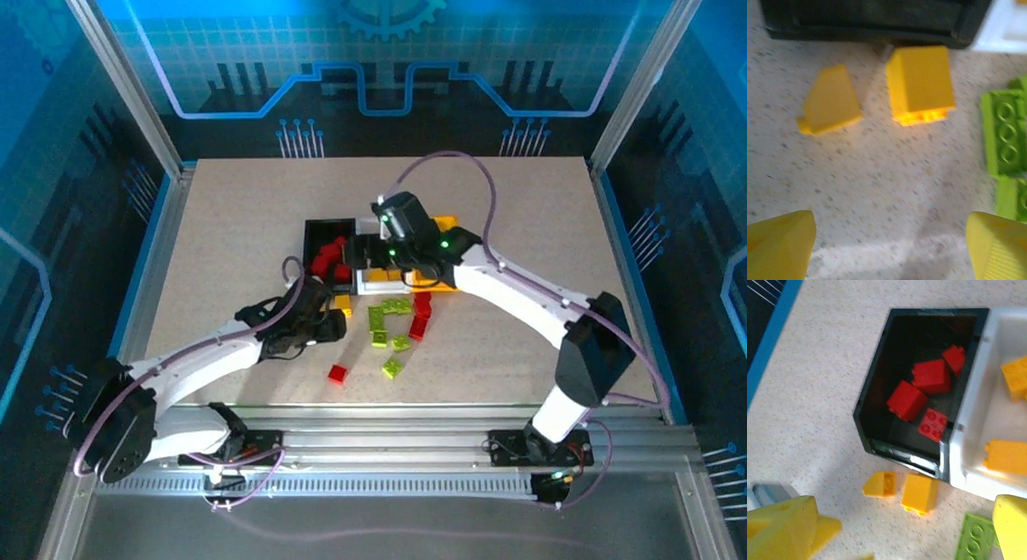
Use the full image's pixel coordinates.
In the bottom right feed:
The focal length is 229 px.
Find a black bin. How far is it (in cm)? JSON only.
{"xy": [915, 335], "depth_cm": 30.5}
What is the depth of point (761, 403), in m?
0.48
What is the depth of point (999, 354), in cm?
25.2
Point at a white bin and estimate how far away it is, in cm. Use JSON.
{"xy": [1023, 426], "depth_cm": 25.4}
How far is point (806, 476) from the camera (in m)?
0.38
